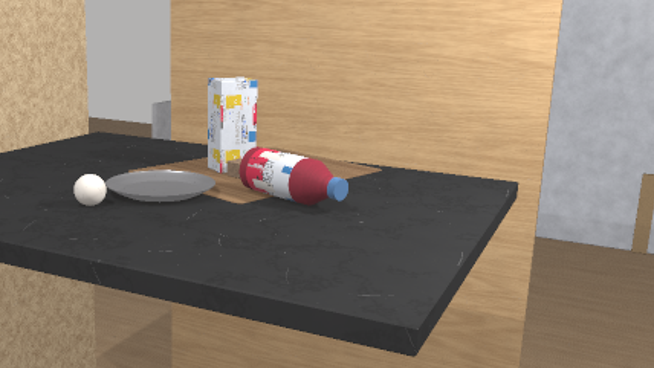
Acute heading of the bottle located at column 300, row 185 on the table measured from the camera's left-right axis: 41 degrees
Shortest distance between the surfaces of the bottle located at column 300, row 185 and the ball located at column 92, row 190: 19.7 cm
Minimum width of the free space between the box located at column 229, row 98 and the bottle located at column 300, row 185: 10.6 cm
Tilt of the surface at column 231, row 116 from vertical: 0 degrees
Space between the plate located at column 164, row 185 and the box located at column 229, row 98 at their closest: 7.6 cm
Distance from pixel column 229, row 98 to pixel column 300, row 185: 25.6 cm
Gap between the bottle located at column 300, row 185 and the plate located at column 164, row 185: 3.7 cm
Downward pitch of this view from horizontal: 13 degrees
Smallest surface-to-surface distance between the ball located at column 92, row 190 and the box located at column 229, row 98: 24.5 cm
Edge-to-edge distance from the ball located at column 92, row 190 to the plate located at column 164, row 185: 1.4 cm
